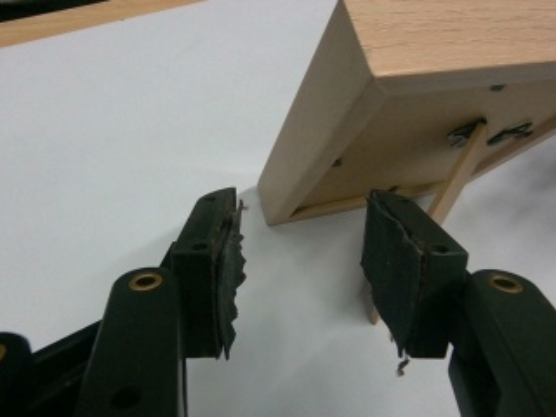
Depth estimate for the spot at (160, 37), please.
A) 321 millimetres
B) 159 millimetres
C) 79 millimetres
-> A
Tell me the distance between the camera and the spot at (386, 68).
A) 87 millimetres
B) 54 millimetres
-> A
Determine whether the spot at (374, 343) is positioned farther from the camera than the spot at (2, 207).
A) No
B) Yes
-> A
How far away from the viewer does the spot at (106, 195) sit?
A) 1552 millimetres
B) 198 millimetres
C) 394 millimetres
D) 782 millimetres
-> B
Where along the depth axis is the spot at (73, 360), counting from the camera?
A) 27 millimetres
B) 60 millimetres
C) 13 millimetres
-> B
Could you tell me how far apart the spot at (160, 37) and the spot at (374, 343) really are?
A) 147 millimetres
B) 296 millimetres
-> B
